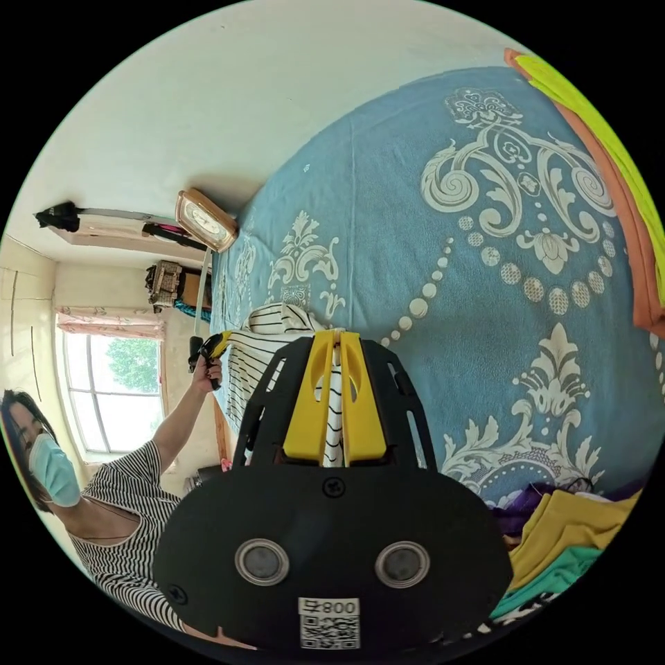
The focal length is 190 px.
Query: how much further is the point at (200, 474) than the point at (429, 397) from the cam
[cm]
Result: 307.5
Query: Between the point at (289, 237) and the point at (372, 183), what's the distance? [cm]
Result: 27.7
Query: Seen from the camera, which is farther off, the point at (289, 237) or the point at (372, 183)?
Result: point at (289, 237)
Query: What's the additional depth of the point at (306, 278) compared with the point at (397, 292)? [cm]
Result: 16.6
Query: The point at (314, 508): less than 2 cm from camera? (Y/N)
Result: N
Query: What's the length of the vector from the point at (306, 278) to the point at (429, 397)? [cm]
Result: 34.1
